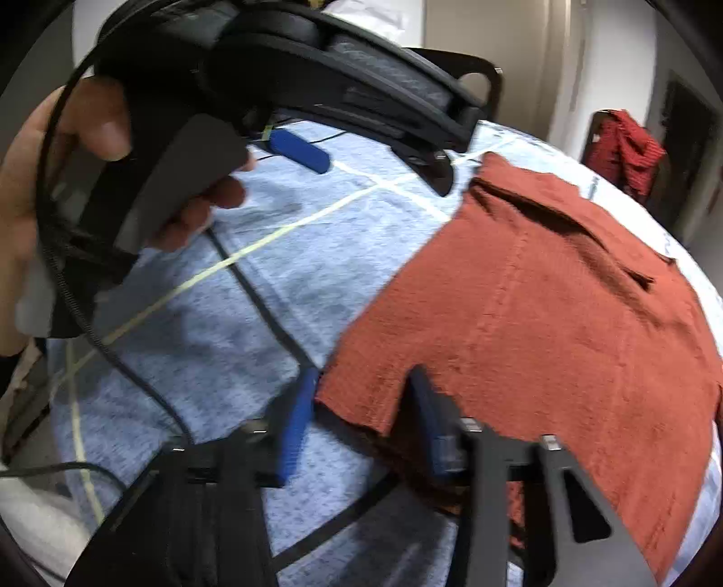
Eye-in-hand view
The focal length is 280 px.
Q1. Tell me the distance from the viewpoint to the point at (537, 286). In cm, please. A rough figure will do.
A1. 15

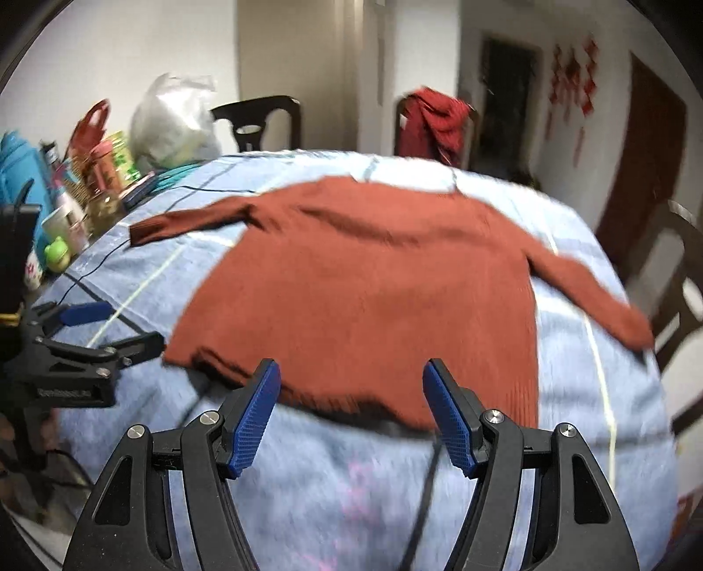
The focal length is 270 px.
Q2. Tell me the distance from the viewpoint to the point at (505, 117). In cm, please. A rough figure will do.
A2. 261

